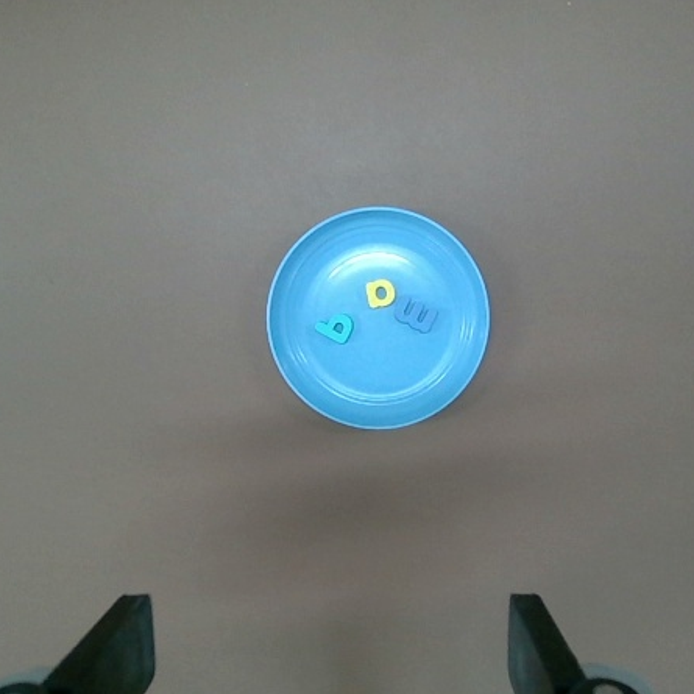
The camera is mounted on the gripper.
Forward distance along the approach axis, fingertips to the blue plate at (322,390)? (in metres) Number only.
0.397
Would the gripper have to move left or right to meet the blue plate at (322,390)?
left
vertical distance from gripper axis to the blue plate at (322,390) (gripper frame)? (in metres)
0.017 up
